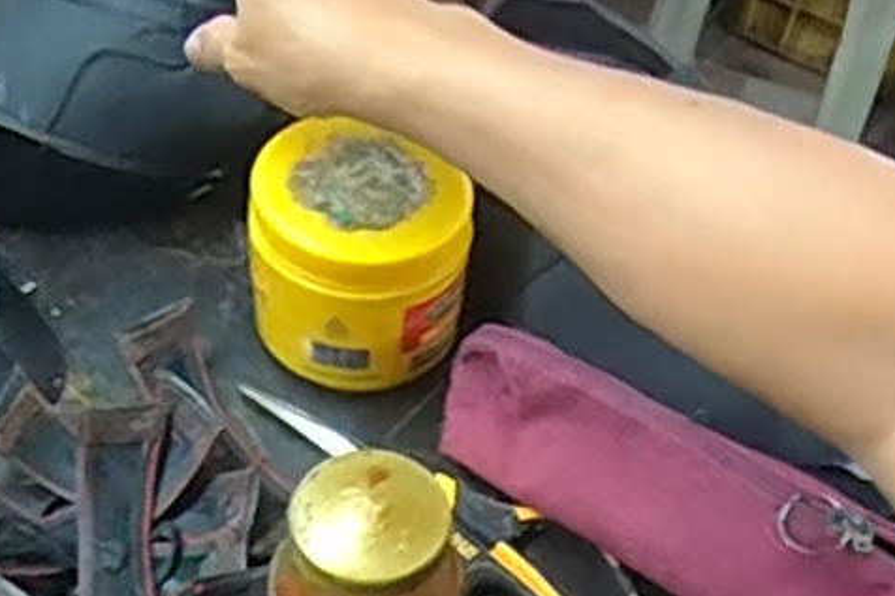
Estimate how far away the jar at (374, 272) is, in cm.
52.6
